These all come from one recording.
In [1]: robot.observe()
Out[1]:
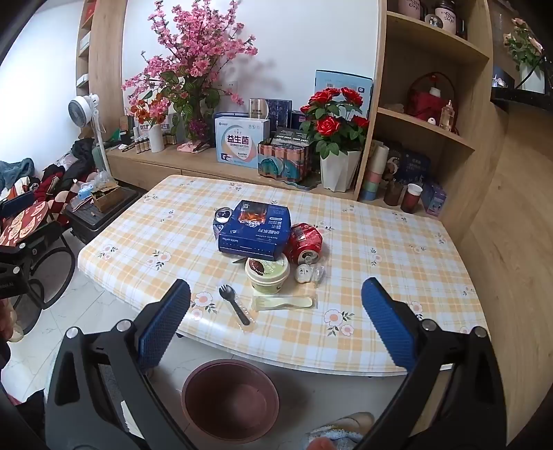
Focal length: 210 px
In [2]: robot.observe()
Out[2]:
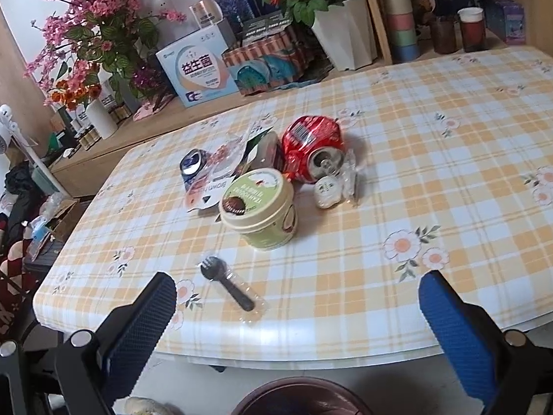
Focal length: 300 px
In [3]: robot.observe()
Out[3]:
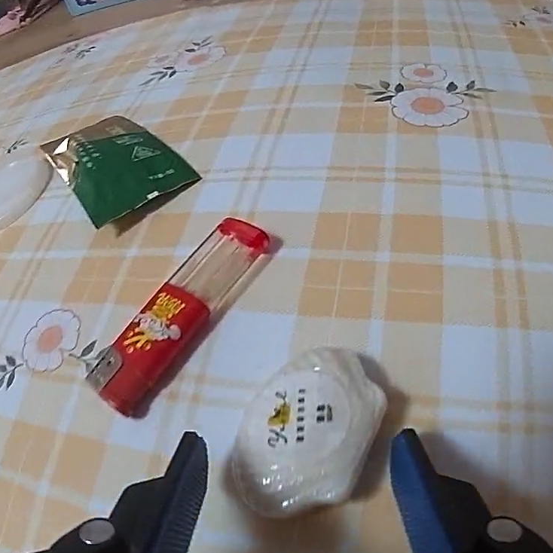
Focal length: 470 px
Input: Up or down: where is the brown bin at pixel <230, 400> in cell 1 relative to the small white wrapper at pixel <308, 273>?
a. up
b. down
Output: b
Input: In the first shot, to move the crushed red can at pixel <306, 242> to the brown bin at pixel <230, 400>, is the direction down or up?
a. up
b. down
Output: b
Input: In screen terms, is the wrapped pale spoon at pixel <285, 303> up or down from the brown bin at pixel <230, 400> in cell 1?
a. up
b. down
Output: a
